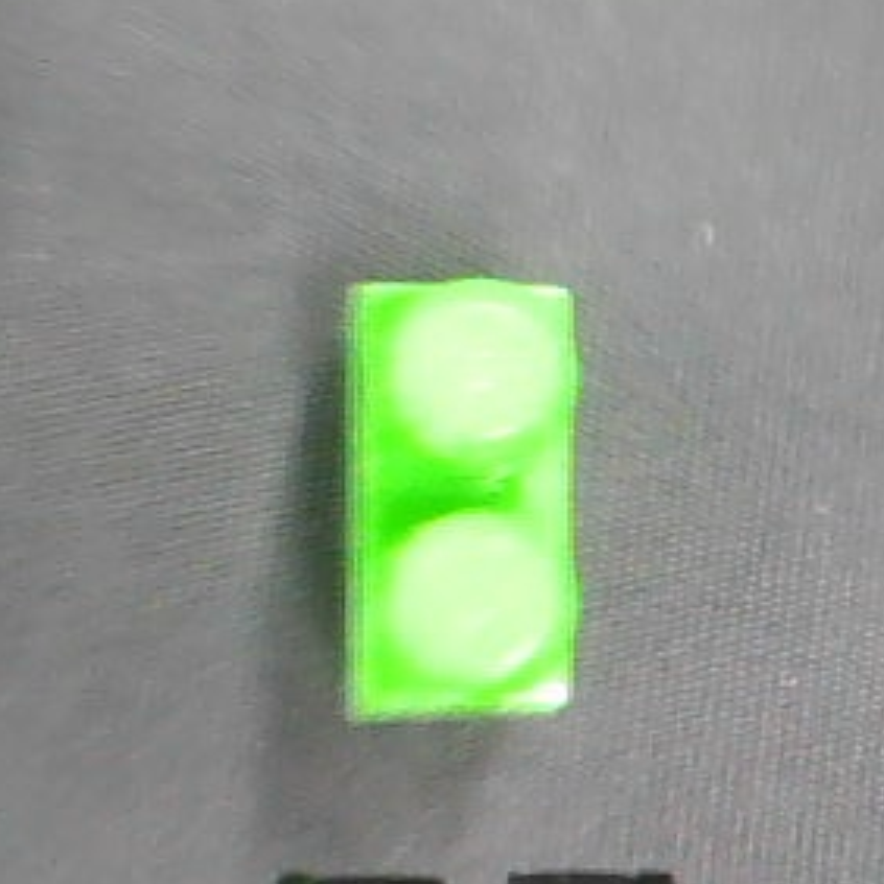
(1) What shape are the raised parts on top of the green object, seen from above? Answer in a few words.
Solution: Round, like circles
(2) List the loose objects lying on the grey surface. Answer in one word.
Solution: Brick
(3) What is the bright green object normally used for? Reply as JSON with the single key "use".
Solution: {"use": "building toy models"}
(4) What would you say the width of the green block seen at (468, 499) is? Use m.
Solution: 0.034 m
